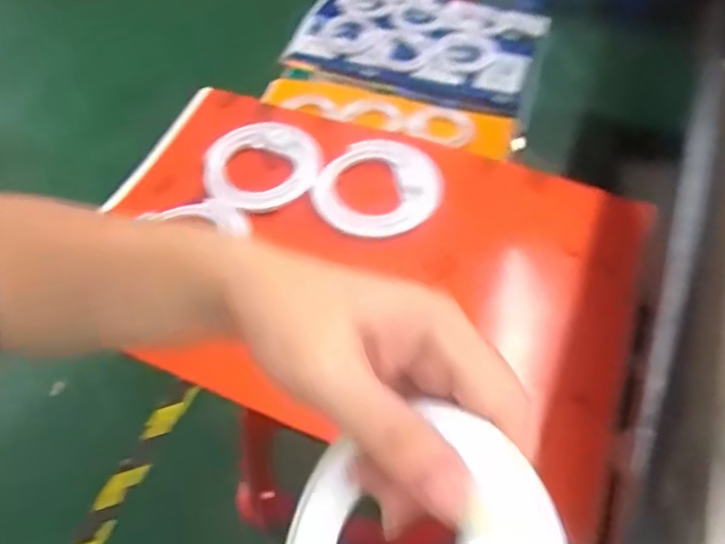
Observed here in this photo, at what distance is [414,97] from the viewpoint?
1421 millimetres

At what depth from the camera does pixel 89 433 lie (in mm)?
1200

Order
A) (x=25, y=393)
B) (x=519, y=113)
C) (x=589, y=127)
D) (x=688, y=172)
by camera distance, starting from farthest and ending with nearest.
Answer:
(x=589, y=127), (x=519, y=113), (x=25, y=393), (x=688, y=172)

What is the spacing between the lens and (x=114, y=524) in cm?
109.9

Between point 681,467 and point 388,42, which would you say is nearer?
point 681,467

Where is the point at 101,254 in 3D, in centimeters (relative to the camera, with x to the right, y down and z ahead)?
(-13.9, -0.9, 32.9)

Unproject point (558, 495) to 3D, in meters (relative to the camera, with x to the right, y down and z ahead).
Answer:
(0.154, 0.178, 0.548)

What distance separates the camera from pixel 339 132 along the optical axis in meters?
0.765

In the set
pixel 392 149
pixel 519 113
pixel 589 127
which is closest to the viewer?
pixel 392 149

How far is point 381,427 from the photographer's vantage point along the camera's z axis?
0.768 ft

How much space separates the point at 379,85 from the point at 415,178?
0.811m

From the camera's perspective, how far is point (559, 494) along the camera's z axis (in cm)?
54.9

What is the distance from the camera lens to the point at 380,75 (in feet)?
4.786

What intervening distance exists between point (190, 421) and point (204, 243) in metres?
0.936

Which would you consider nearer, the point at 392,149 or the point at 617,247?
the point at 617,247

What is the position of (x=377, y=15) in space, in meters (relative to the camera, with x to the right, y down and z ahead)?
(0.035, -0.632, 1.559)

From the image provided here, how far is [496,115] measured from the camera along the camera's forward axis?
1.411 meters

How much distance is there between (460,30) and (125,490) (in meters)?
1.221

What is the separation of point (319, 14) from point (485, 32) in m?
0.404

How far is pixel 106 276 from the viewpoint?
1.109 feet

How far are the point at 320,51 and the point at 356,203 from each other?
2.982 feet

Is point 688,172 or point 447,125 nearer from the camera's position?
point 688,172

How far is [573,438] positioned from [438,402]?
0.346 meters
